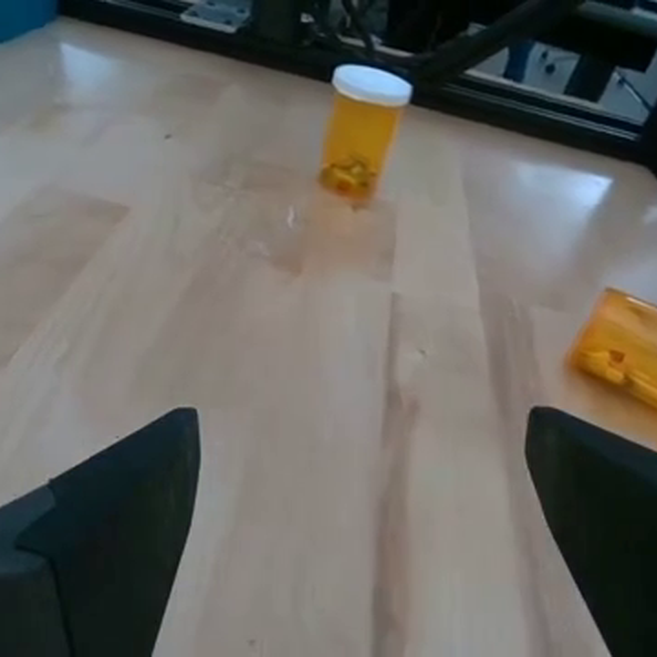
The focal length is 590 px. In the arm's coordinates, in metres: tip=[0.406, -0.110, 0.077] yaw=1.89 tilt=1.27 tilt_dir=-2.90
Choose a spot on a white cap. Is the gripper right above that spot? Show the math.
White cap: at (364, 83)
Spot straight below the gripper: (281, 640)
Gap right in the image: about 0.020 m
Gap up in the image: about 0.275 m
Image right, in the arm's axes = (cos(yaw), sin(yaw)) = (cos(1.89), sin(1.89)) = (-0.314, 0.949)
Image up, in the arm's axes = (-sin(yaw), cos(yaw)) = (-0.949, -0.314)
Move = gap right * image right + gap up * image up = 0.020 * (-0.314, 0.949) + 0.275 * (-0.949, -0.314) = (-0.267, -0.067) m
New position = tip + move = (0.406, -0.110) + (-0.267, -0.067) = (0.139, -0.177) m
Distance to move = sqrt((-0.267)^2 + (-0.067)^2) = 0.275 m
Lined up (within 0.02 m)? 0.275 >= 0.02, so no
